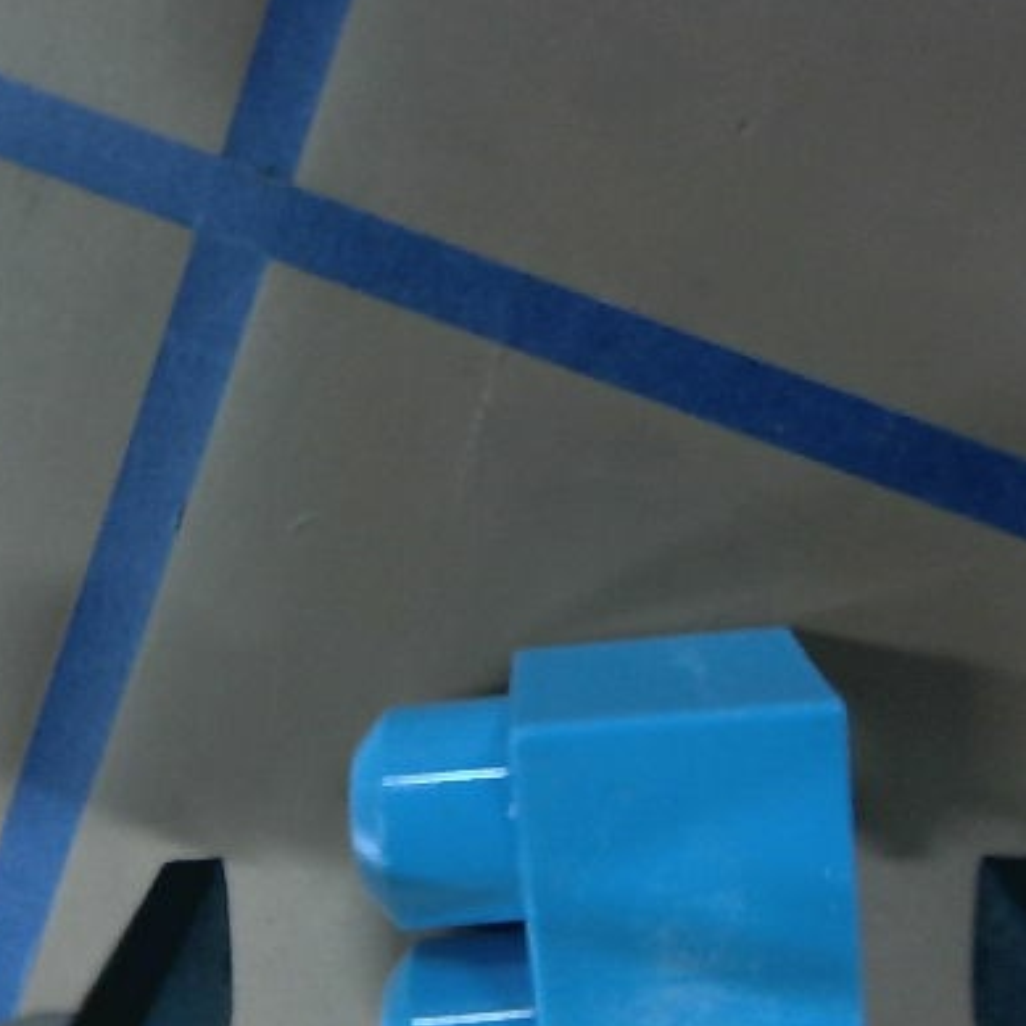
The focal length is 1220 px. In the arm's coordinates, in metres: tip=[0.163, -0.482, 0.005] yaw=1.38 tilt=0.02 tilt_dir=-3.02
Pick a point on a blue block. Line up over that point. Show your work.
Blue block: pixel (642, 811)
Spot straight below the gripper: (610, 884)
Offset right in the picture ≈ 0.003 m
Offset up in the picture ≈ 0.018 m
Picture right, in the arm's axes = (cos(yaw), sin(yaw)) = (cos(1.38), sin(1.38)) = (0.190, 0.982)
Picture up, in the arm's axes = (-sin(yaw), cos(yaw)) = (-0.982, 0.190)
Move = offset right × picture right + offset up × picture up = 0.003 × (0.190, 0.982) + 0.018 × (-0.982, 0.190) = (-0.017, 0.006) m
Target = tip + move = (0.163, -0.482) + (-0.017, 0.006) = (0.146, -0.476) m
Distance to move = √((-0.017)² + 0.006²) = 0.018 m
Lined up to begin with (within 0.02 m)? 0.018 < 0.02, so yes
